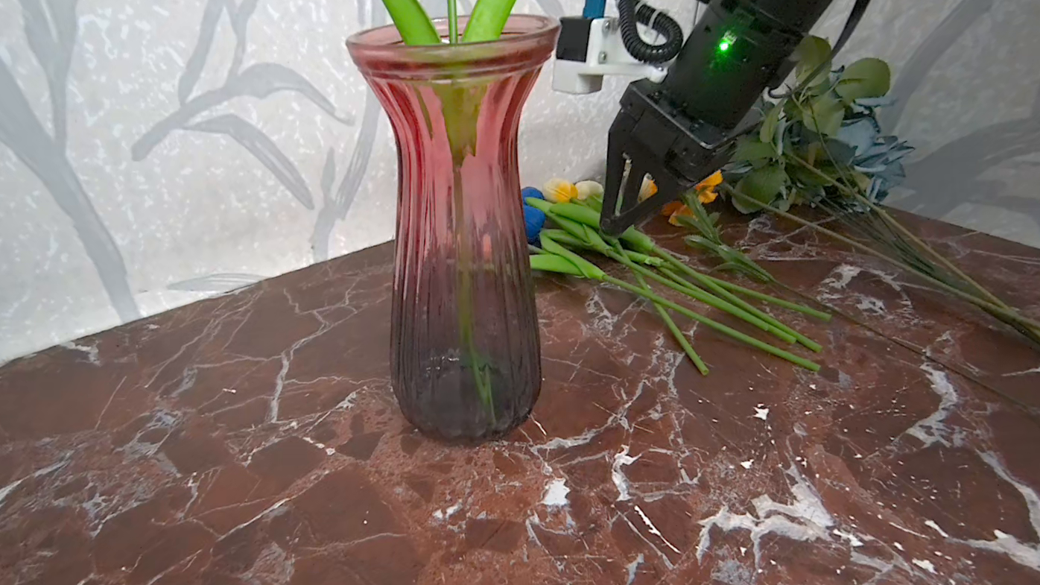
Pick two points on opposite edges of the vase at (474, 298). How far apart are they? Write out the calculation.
Actual span ≈ 20.5 cm
Edges: (453, 45), (487, 439)
Span in the image = √((487 - 453)² + (439 - 45)²) = 395 px
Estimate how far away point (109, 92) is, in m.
0.432
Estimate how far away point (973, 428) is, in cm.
31.8
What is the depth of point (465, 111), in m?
0.225
